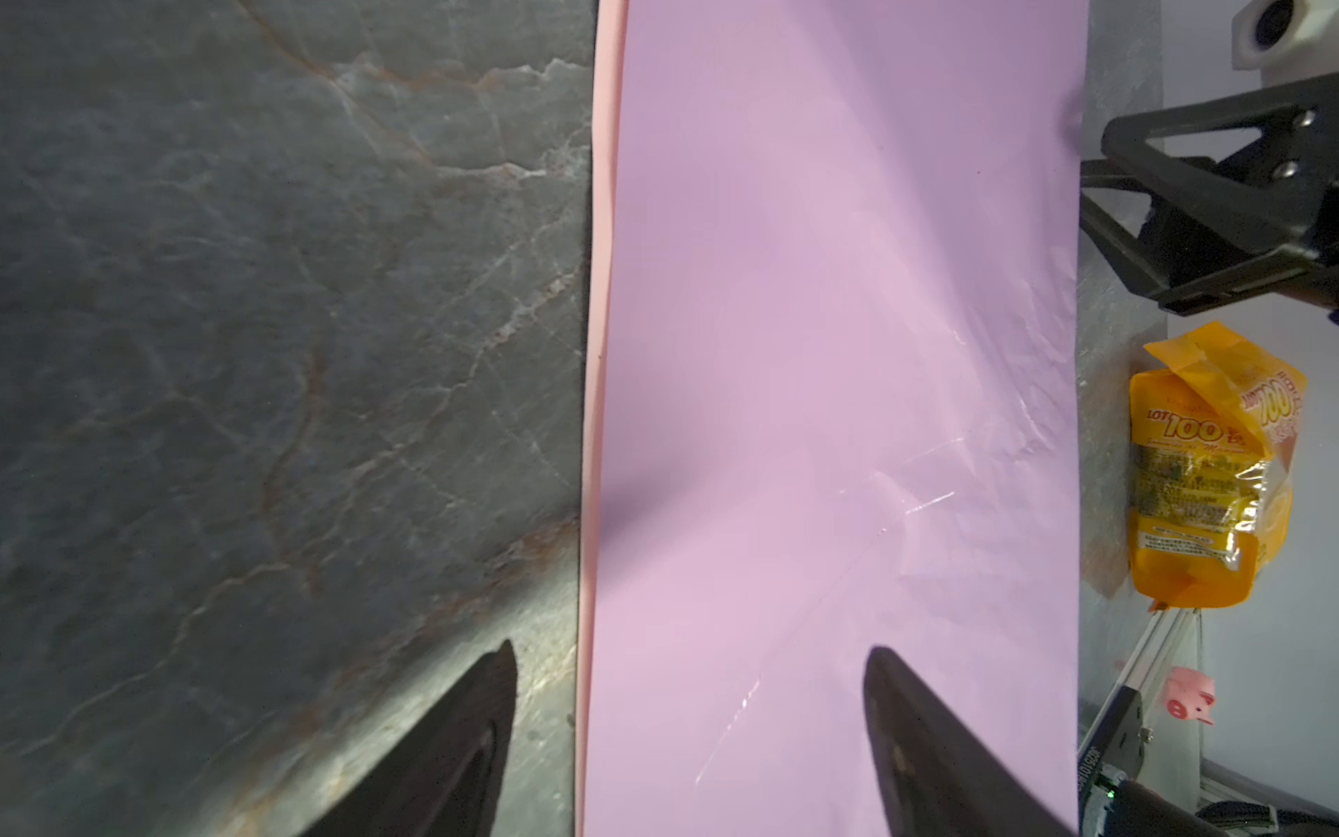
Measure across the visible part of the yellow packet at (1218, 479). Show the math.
Actual size ≈ 20.2 cm
Edge pixels: (1218, 323), (1218, 606)
Size in pixels = 606 − 323 = 283 px
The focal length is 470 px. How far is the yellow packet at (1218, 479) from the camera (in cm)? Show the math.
Distance = focal length × actual size / size in pixels = 470 × 20.2 / 283 = 33.5 cm
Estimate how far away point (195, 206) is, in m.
0.082
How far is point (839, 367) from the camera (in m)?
0.163
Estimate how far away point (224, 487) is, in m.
0.085
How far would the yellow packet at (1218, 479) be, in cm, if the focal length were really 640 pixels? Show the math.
Distance = focal length × actual size / size in pixels = 640 × 20.2 / 283 = 45.7 cm
